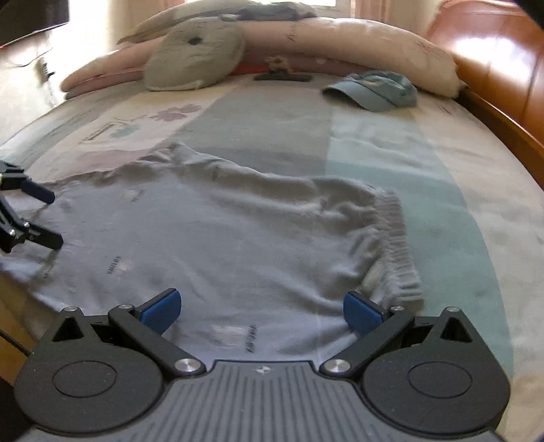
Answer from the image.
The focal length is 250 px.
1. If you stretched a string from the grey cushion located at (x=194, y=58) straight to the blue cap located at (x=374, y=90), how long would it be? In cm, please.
48.8
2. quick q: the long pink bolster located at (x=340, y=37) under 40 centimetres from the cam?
No
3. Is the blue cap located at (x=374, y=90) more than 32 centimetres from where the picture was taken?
Yes
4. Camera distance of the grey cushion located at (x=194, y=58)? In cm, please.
56.6
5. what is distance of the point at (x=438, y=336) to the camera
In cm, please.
6.1
